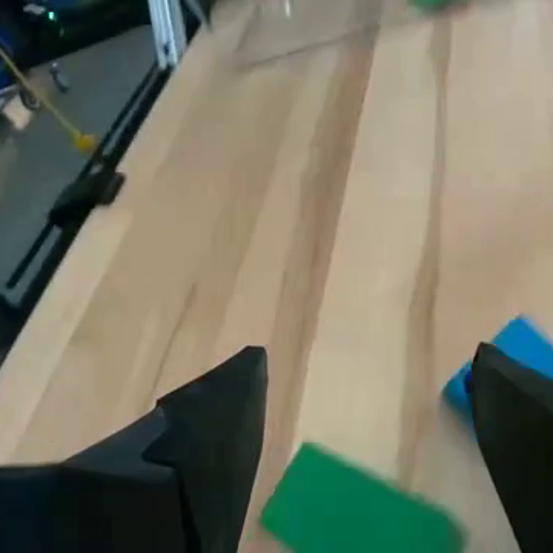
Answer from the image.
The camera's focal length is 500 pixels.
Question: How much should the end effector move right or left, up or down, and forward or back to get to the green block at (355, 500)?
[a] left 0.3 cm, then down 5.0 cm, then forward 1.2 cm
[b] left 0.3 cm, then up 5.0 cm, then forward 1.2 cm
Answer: a

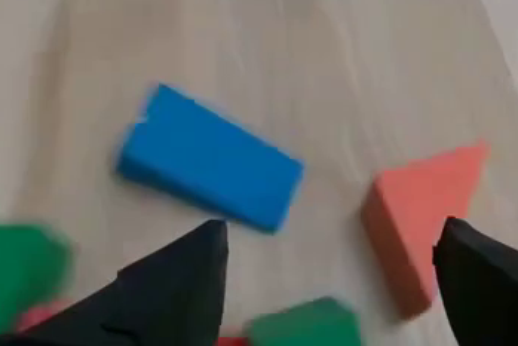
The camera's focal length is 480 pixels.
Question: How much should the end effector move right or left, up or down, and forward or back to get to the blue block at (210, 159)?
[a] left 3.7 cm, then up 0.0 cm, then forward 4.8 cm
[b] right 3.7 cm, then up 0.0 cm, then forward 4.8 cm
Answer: a

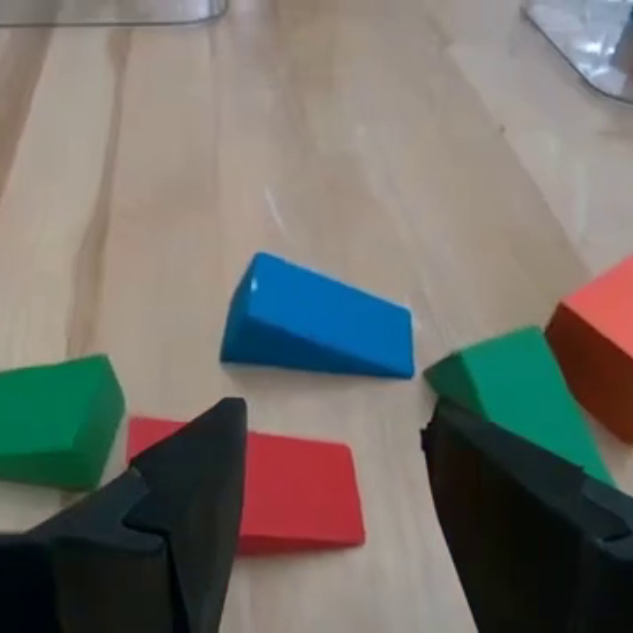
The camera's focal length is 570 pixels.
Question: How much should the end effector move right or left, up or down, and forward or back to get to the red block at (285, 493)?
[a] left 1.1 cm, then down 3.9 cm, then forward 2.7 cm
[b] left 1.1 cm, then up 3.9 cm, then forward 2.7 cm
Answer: a

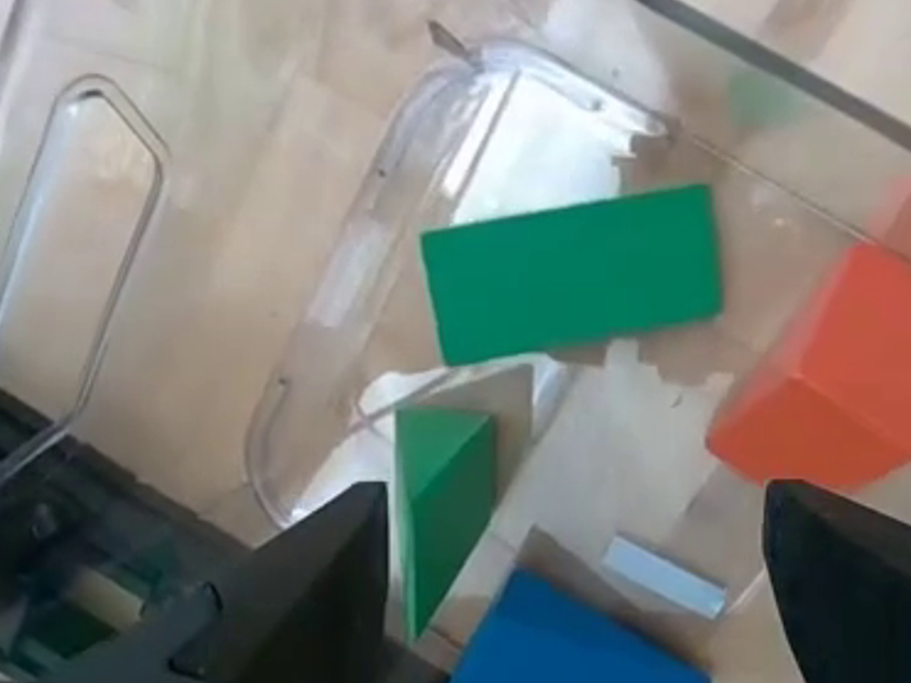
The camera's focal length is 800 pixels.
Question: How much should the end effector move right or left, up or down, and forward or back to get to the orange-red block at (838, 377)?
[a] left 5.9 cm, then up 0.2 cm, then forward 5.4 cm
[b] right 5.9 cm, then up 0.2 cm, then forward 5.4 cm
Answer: b

